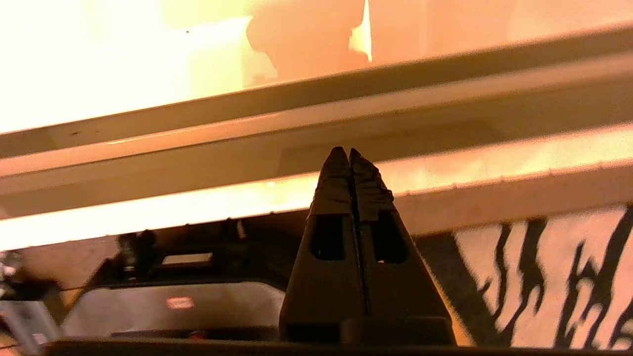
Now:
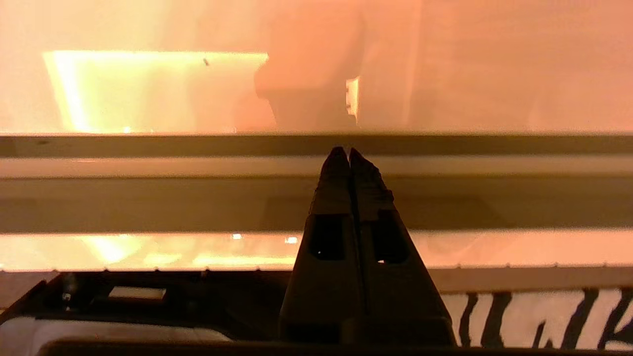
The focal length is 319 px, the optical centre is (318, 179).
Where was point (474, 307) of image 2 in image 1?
[508, 237]
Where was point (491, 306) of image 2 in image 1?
[525, 234]
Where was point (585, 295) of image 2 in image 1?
[627, 210]
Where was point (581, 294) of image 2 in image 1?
[623, 210]
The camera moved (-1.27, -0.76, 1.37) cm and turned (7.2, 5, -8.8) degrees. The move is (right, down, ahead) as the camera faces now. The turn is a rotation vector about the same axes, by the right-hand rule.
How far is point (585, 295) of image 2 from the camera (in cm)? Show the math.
In image 1: (627, 210)
Lens distortion: small
With the camera's turn undone = (627, 210) rotated by (-7.2, -5, 8.8) degrees = (574, 290)
Parallax in x = 574 − 585 = -11 px
Pixels from centre = 574 − 318 = 256 px
Depth = (focal length × move right − pixels from centre × move ahead) / parallax = (319 × (-1.27) − 256 × 1.37) / (-11) = (-405.13 − 350.72) / (-11) = -755.85 / (-11) = 68.7 cm
